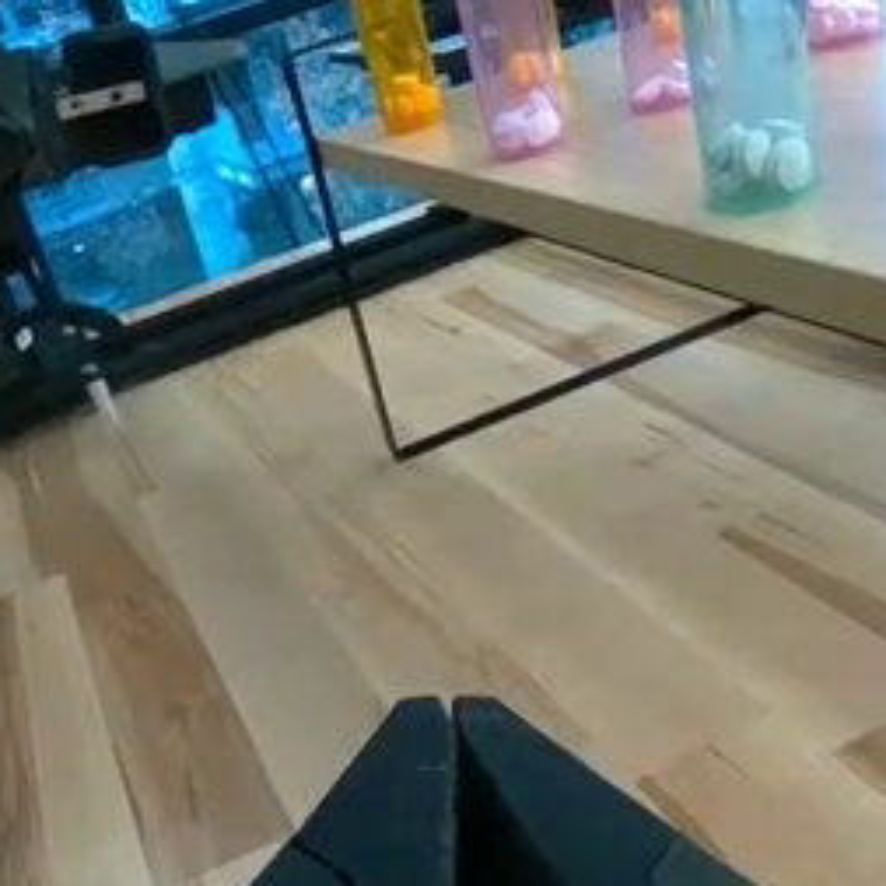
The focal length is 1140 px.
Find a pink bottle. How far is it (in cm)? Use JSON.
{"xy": [516, 26], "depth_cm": 31.1}
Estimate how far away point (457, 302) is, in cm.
68.5
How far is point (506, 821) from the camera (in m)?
0.080
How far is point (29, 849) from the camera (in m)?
0.355
